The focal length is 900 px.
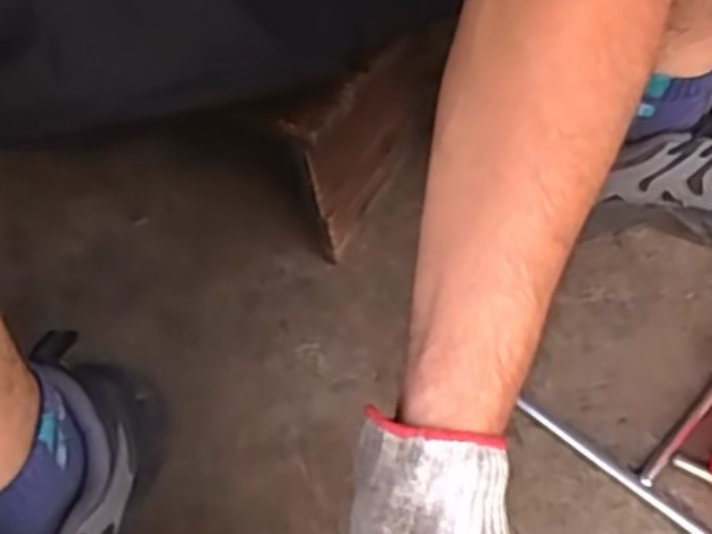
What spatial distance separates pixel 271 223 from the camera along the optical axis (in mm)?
680

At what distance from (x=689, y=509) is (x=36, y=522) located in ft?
1.157

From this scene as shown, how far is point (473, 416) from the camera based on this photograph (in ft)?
1.125

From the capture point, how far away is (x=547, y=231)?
13.89 inches

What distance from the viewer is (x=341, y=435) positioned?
56.3 centimetres

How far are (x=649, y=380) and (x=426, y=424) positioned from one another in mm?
276

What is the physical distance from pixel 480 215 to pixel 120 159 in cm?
45.7

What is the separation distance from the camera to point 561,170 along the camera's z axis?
0.354 metres

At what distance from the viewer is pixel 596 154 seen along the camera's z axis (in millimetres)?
356

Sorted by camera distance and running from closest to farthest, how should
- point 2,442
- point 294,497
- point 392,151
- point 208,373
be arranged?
point 2,442
point 294,497
point 208,373
point 392,151

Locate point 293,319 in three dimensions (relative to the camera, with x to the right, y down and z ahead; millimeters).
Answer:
(-42, 36, 626)

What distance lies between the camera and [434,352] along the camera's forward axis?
1.170 feet

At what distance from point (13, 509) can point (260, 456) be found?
0.182m

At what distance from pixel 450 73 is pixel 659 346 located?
285 millimetres

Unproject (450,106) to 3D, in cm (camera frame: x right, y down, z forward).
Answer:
(4.1, -6.9, 38.3)

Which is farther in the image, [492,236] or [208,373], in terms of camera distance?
[208,373]

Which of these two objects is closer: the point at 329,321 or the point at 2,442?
the point at 2,442

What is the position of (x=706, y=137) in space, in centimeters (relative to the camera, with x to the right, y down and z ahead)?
(22.3, -8.3, 55.4)

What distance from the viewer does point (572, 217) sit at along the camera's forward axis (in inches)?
14.09

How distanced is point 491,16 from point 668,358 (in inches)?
11.86

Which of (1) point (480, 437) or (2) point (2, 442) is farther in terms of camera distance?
(2) point (2, 442)

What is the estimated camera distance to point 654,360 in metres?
0.575

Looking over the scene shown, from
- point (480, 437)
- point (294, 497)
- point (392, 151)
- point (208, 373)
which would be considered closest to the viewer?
point (480, 437)
